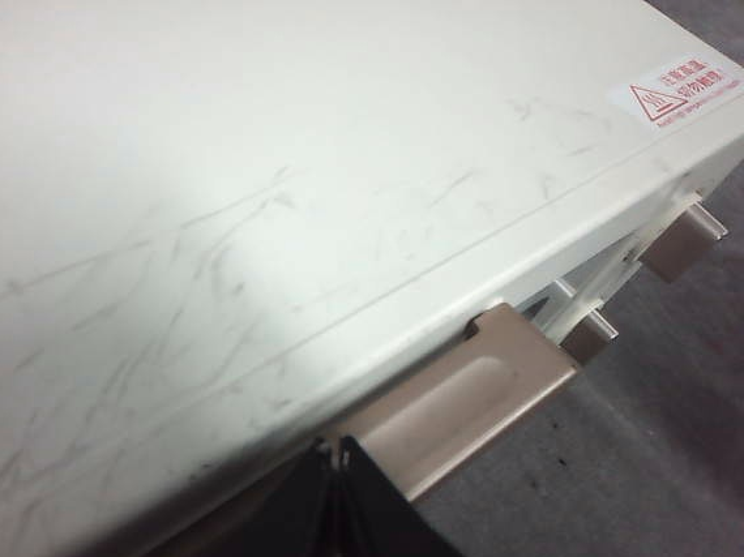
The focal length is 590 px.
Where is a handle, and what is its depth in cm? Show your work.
Pixel: (470, 406)
Endpoints: (429, 367), (488, 441)
Apparent span = √((488 - 429)² + (441 - 367)²) = 95 px
Physical span ≈ 2.2 cm
Depth = focal length · physical span / apparent span = 590 · 2.2 / 95 = 13.7 cm
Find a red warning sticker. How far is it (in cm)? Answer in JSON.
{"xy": [679, 91], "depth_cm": 20.5}
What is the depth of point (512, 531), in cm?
32.2
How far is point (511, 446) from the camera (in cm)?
34.9
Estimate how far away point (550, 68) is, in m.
0.201
